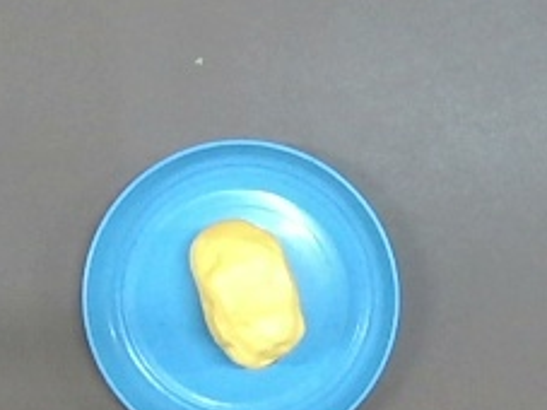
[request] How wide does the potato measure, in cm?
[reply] 5.8
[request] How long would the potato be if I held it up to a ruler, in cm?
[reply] 9.0
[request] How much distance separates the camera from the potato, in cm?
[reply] 54.8
